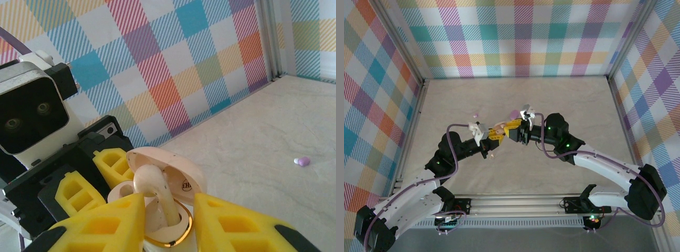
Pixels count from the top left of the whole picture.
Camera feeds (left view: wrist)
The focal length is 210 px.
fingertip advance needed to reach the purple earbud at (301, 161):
26.5 centimetres
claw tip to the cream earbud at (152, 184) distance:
1.2 centimetres
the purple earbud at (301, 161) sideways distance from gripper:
right by 26.6 centimetres
